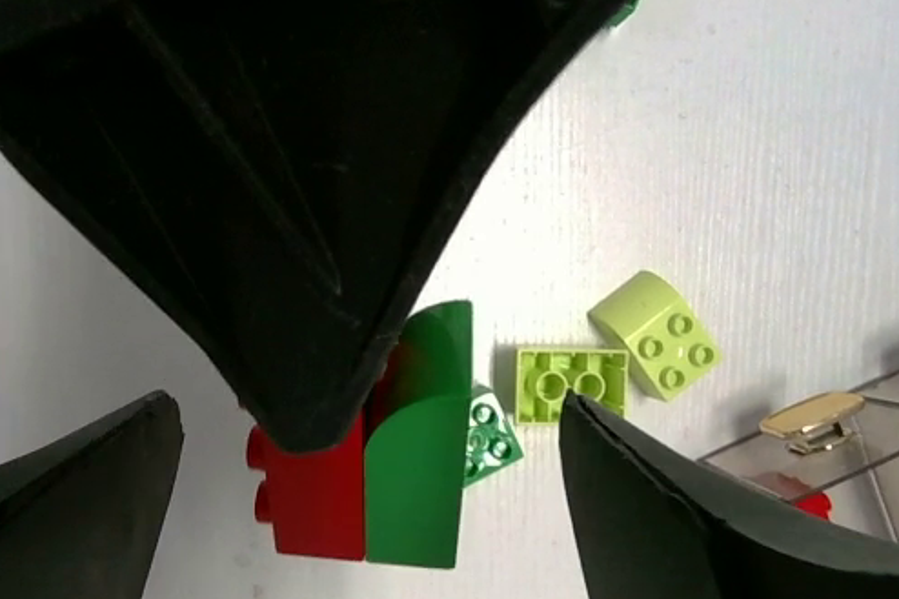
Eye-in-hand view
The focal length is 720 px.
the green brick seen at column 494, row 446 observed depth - 29.1 centimetres
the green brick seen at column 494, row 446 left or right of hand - Right
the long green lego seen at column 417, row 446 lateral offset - Right by 1.0 centimetres
